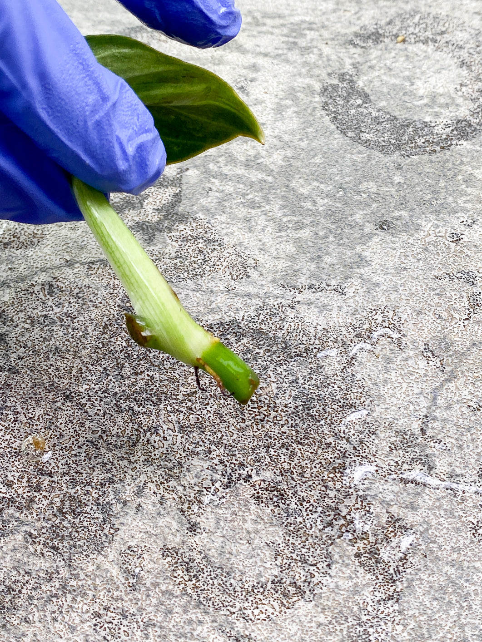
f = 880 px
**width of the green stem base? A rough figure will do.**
Approximately 8 mm

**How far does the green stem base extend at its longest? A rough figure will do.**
Approximately 15 mm

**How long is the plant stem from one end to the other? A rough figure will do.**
Approximately 65 mm

